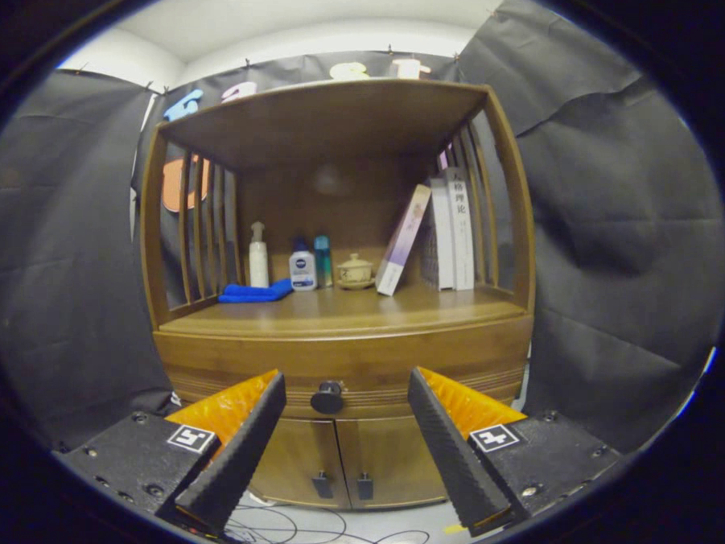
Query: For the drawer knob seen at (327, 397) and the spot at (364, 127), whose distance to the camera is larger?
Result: spot at (364, 127)
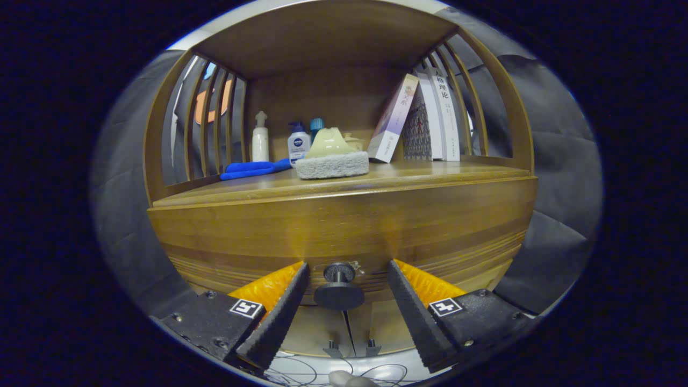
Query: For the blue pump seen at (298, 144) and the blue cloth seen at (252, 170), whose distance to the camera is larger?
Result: blue pump
